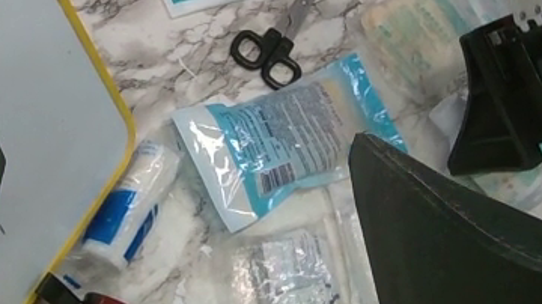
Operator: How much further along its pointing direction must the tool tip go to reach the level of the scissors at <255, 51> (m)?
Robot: 0.240m
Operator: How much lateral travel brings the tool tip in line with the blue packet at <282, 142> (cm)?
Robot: right by 6.5cm
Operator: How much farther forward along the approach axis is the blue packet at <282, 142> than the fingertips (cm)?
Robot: 15.4cm
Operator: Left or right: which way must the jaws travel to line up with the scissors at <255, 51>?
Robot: right
